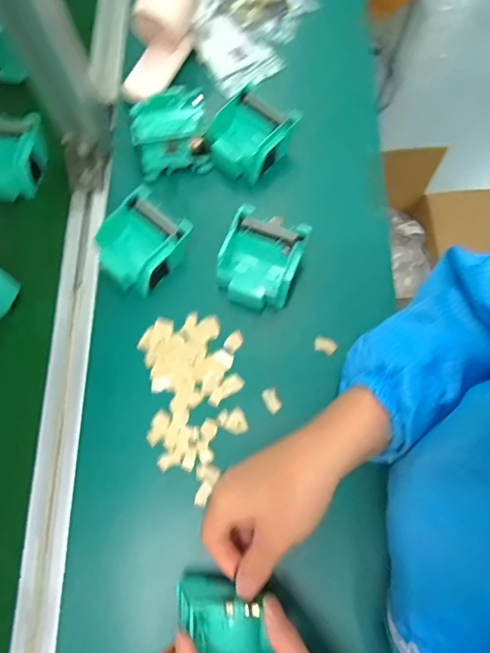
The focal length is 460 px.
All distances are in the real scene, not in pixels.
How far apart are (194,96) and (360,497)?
42.7 centimetres

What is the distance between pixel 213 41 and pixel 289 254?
29.6 centimetres

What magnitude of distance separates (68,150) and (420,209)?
897 millimetres

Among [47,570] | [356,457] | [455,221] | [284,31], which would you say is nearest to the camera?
[356,457]

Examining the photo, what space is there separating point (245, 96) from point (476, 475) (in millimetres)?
424

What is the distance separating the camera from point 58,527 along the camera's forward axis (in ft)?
1.295

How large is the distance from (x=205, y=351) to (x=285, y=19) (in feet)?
1.426

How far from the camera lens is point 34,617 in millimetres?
373

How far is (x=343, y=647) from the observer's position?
14.38 inches

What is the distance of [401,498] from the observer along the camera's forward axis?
29.0 cm

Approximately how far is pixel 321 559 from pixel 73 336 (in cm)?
30.6

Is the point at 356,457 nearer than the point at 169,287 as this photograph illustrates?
Yes

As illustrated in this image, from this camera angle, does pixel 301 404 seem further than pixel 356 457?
Yes

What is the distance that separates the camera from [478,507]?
22.4 centimetres

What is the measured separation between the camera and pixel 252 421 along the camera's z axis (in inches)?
16.51

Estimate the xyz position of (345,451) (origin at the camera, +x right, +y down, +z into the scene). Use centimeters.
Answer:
(6.9, 8.6, 31.2)

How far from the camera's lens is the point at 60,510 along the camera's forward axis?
1.309 ft

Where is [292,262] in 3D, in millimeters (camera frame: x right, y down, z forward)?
(45, -60, 432)

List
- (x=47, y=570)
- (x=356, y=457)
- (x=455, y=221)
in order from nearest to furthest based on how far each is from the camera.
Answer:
(x=356, y=457), (x=47, y=570), (x=455, y=221)

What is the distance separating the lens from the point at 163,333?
1.448ft

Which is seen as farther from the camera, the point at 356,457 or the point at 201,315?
the point at 201,315

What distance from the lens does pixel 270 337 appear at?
439 millimetres

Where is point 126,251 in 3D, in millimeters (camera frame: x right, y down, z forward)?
(-115, -73, 444)
